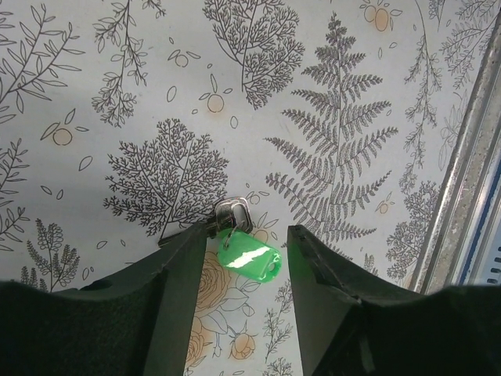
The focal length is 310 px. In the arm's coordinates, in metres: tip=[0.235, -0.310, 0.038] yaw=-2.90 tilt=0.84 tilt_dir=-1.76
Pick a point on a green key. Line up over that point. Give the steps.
Green key: pixel (244, 254)
Where the gripper would land: (226, 219)
Gap right in the picture ~ 0.006 m
Gap up in the picture ~ -0.018 m
Picture right, in the arm's axes = (cos(yaw), sin(yaw)) = (cos(-2.90), sin(-2.90)) = (-0.971, -0.239)
Picture up, in the arm's axes = (-sin(yaw), cos(yaw)) = (0.239, -0.971)
Move = gap right * picture right + gap up * picture up = 0.006 * (-0.971, -0.239) + (-0.018) * (0.239, -0.971) = (-0.010, 0.016) m
Goal = tip + move = (0.235, -0.310) + (-0.010, 0.016) = (0.225, -0.294) m
Length of the move = sqrt((-0.010)**2 + 0.016**2) = 0.019 m
Lined up before the move (within 0.02 m)? 0.019 < 0.02, so yes
